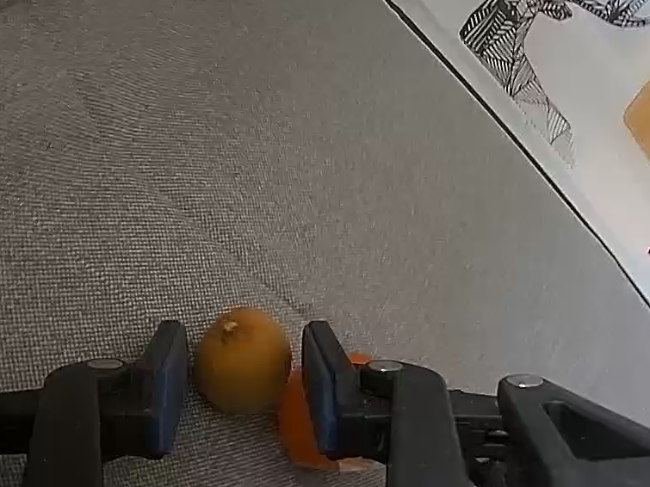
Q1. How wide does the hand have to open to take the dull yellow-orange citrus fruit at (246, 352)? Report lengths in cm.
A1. 2.5

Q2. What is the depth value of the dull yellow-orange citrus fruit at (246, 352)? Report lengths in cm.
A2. 16.5

